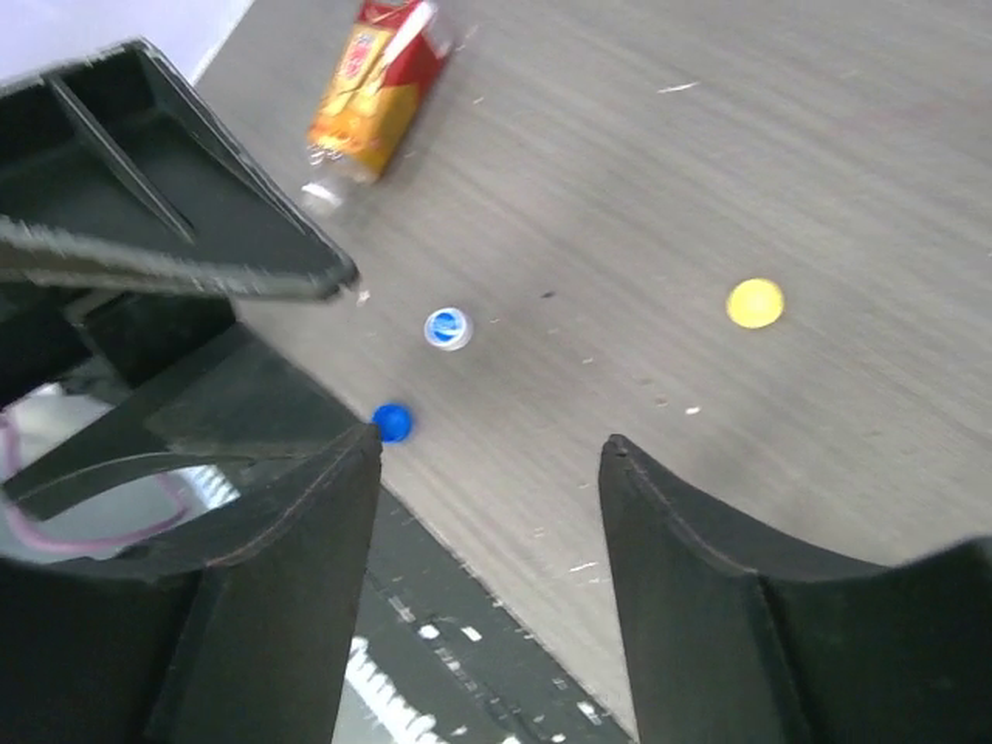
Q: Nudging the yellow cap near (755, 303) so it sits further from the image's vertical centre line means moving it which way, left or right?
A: right
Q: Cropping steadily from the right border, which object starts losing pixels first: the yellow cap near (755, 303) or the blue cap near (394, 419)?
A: the yellow cap
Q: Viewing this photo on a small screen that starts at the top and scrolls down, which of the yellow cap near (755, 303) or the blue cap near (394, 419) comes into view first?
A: the yellow cap
